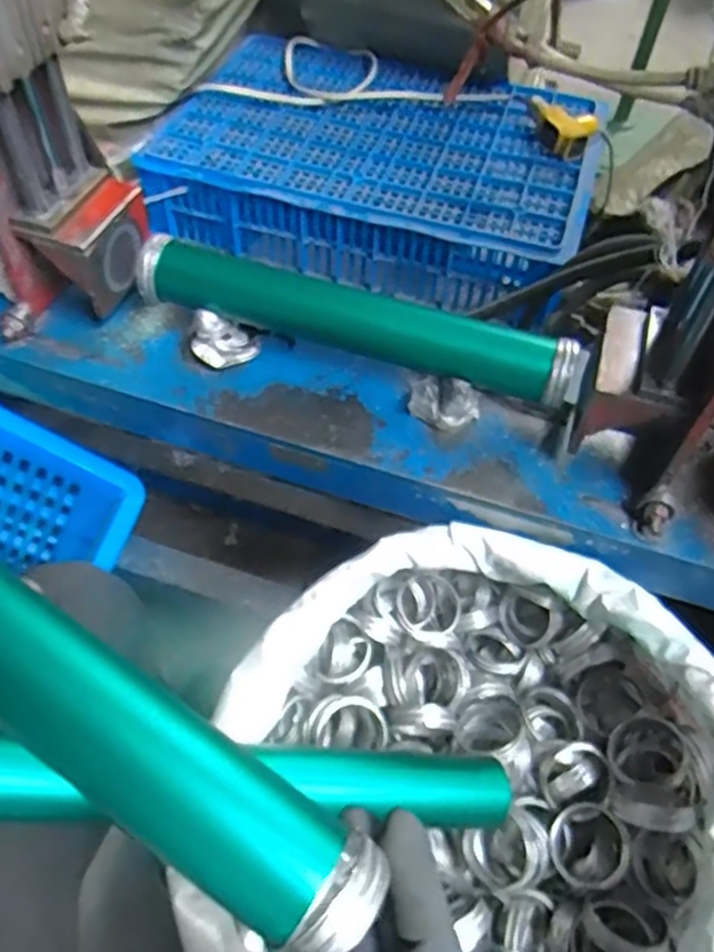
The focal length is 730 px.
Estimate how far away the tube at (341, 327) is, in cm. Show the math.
Endpoints: (137, 265), (581, 381)
True size ≈ 37.5 cm
Apparent size = sqrt((581 - 137)^2 + (381 - 265)^2) = 459 px
Distance from the camera = focal length * true size / apparent size = 730 * 37.5 / 459 = 59.6 cm
